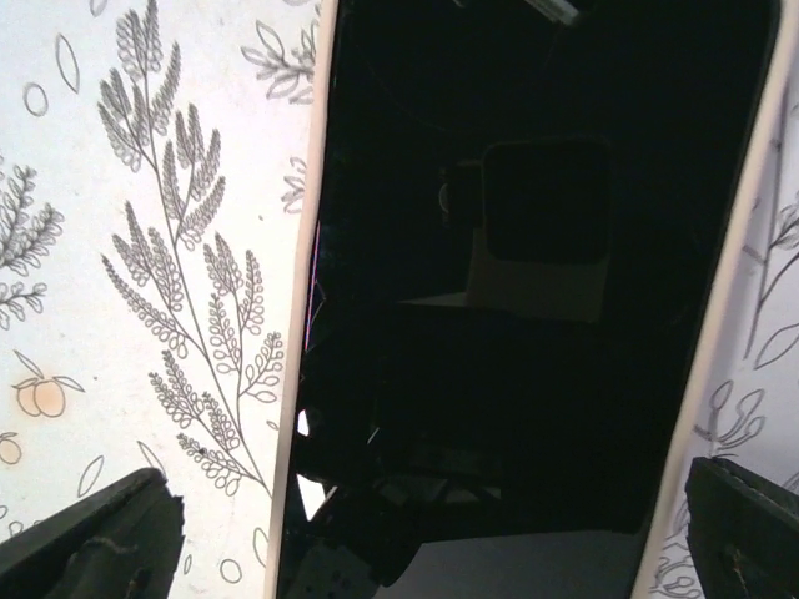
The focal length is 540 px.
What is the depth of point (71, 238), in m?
0.120
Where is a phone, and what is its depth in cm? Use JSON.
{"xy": [537, 156], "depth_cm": 10.0}
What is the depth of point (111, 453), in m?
0.129
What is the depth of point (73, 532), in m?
0.071
